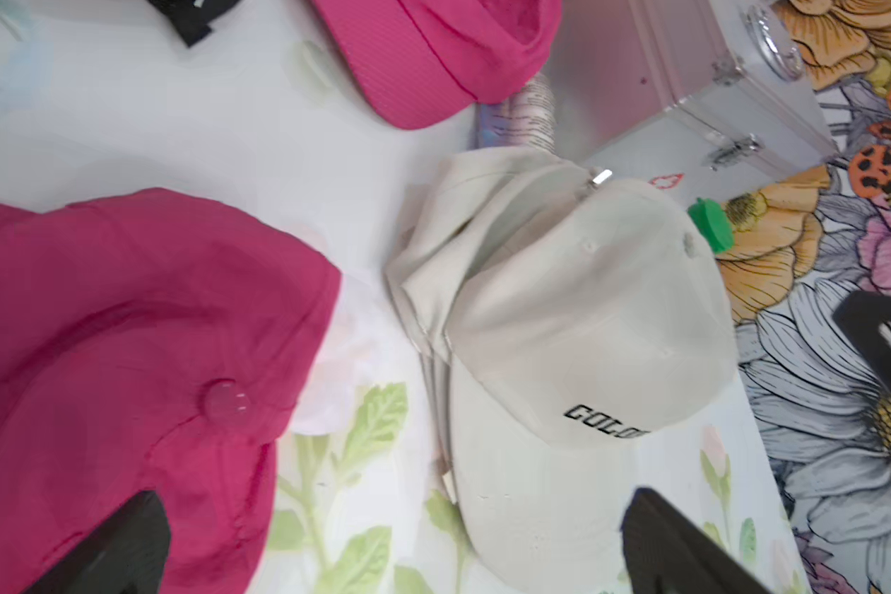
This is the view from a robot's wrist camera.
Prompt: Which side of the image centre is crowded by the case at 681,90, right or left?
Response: Right

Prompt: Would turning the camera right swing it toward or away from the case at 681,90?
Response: Toward

